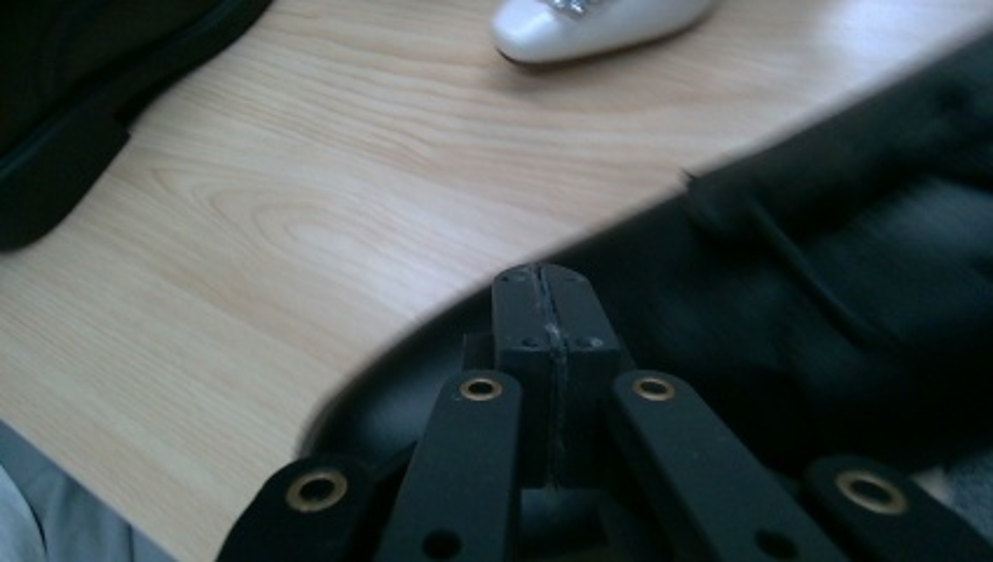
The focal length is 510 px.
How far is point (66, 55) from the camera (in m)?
0.245
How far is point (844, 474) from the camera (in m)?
0.059
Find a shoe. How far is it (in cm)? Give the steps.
Pixel: (546, 29)
Edges: (492, 31), (675, 31)
Span in the image = 675 − 492 = 183 px
True span ≈ 8.6 cm
Depth = focal length × true span / span in the image = 510 × 8.6 / 183 = 24.0 cm
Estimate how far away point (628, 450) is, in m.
0.068
